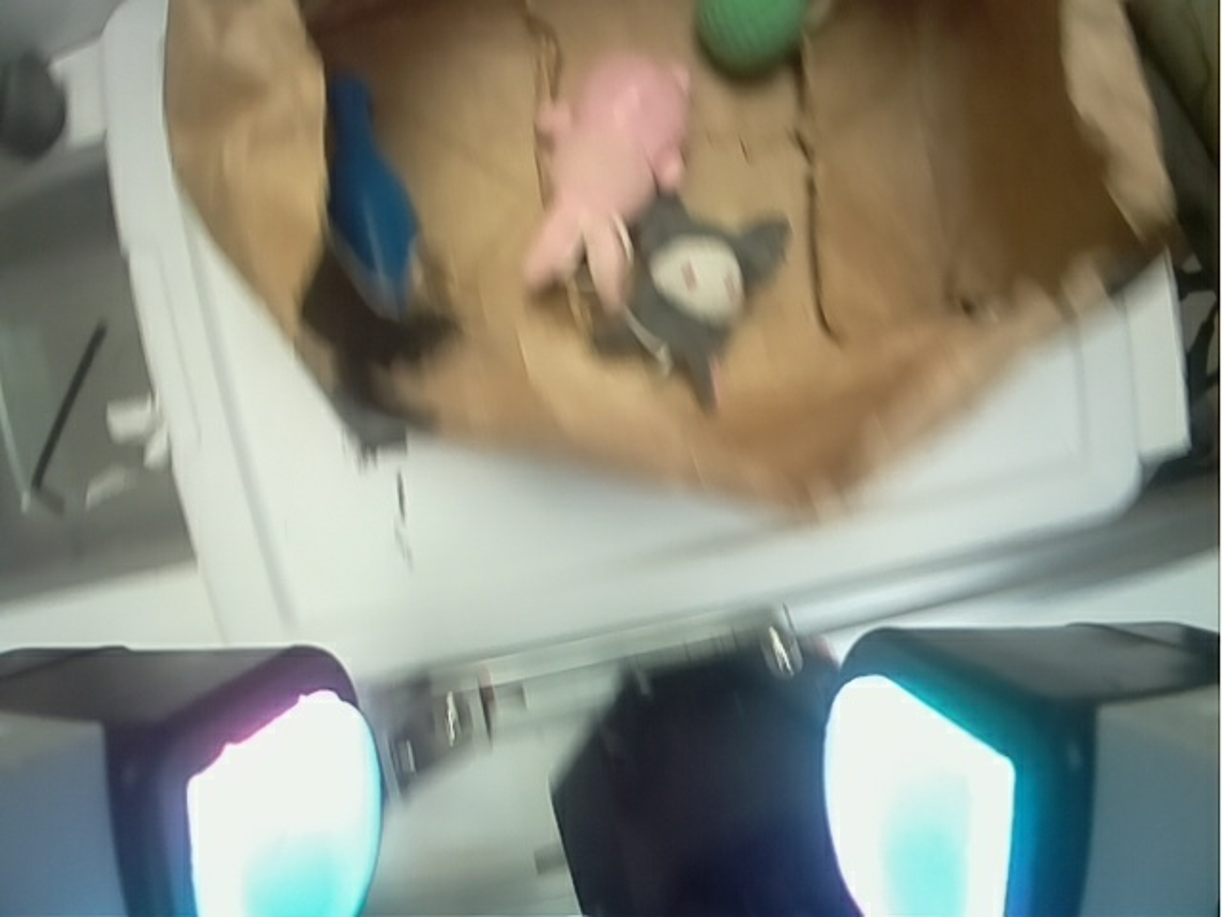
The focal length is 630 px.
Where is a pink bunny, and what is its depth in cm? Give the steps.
Location: (613, 138)
Opposite edges: (550, 175), (675, 186)
Apparent size = sqrt((675 - 550)^2 + (186 - 175)^2) = 125 px
True size ≈ 4.7 cm
Distance from the camera = focal length * true size / apparent size = 630 * 4.7 / 125 = 23.7 cm
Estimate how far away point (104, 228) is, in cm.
24.0
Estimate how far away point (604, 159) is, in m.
0.222
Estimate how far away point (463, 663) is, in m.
0.248
